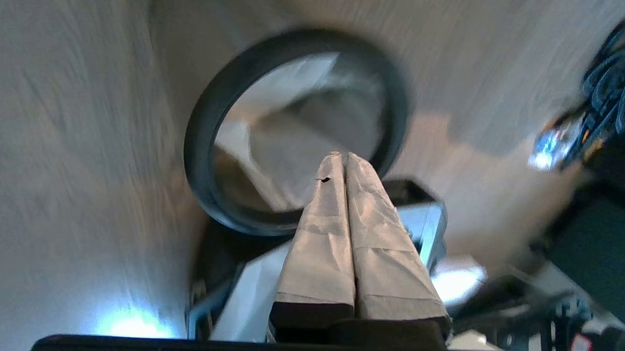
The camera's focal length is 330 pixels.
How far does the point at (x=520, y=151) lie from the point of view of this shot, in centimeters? 111 centimeters
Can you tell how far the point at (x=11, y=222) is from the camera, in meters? 0.55 meters
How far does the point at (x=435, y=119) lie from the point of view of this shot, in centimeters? 84 centimeters
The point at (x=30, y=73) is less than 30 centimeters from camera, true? no
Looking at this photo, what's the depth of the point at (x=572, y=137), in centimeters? 114 centimeters
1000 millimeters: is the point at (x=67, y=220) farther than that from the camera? no
